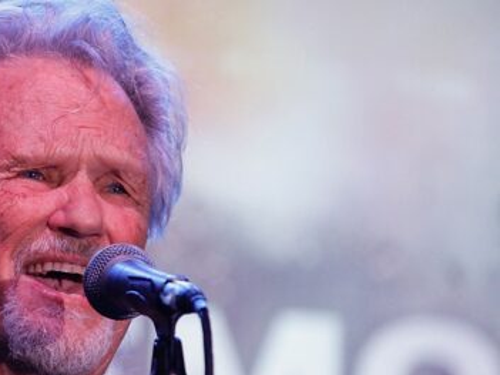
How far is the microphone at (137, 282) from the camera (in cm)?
324.0
